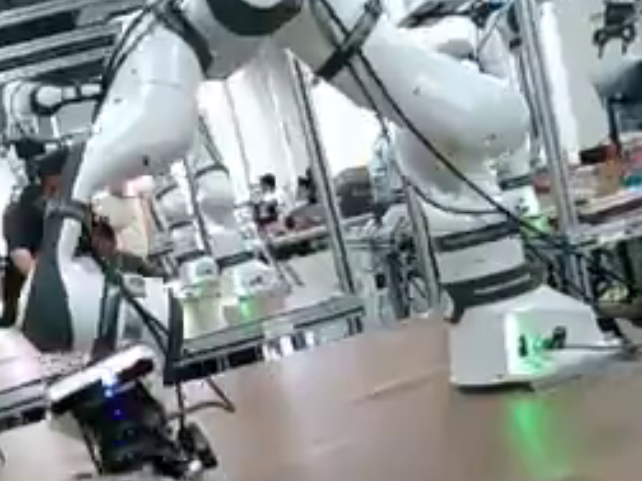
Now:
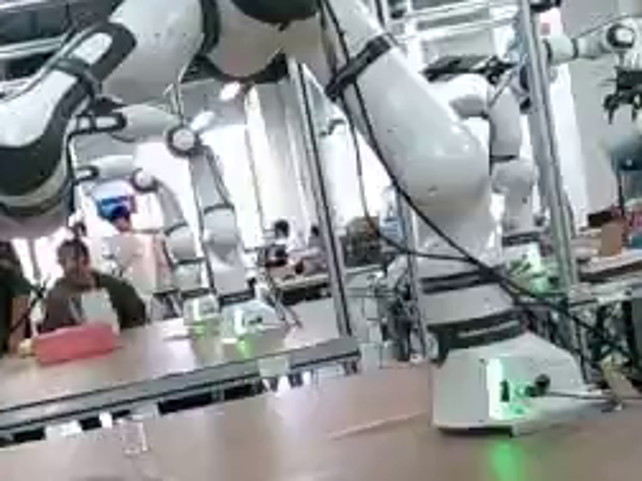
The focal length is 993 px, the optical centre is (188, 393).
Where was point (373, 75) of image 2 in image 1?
[373, 35]
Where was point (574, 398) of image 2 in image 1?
[592, 349]
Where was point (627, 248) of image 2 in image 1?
[625, 186]
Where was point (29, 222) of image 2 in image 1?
moved
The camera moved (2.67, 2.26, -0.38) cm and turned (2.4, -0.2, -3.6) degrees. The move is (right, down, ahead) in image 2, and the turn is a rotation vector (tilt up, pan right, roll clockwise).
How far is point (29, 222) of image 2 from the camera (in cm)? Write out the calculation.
Same point in image 1: it moved, so can't triangulate
Depth ≈ 107.2 cm
